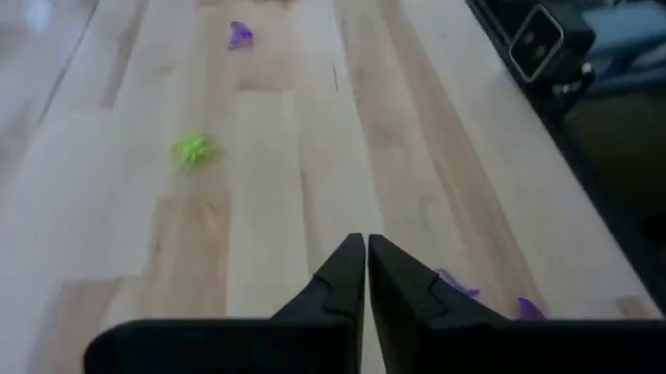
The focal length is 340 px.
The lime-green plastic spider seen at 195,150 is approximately 2.4 centimetres in width.
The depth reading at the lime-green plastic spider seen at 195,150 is 22.3 centimetres.
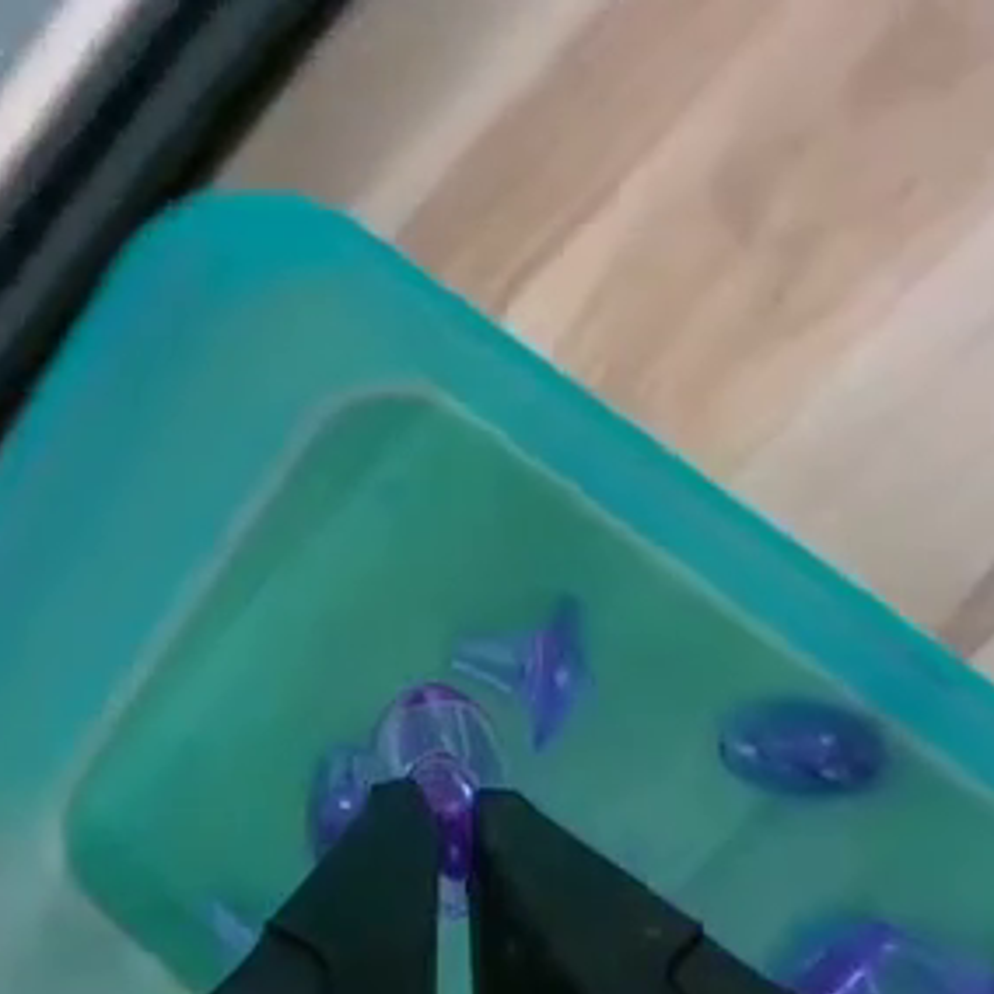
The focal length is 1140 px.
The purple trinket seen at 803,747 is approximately 1.5 centimetres in width.
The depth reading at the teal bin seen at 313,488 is 19.0 centimetres.
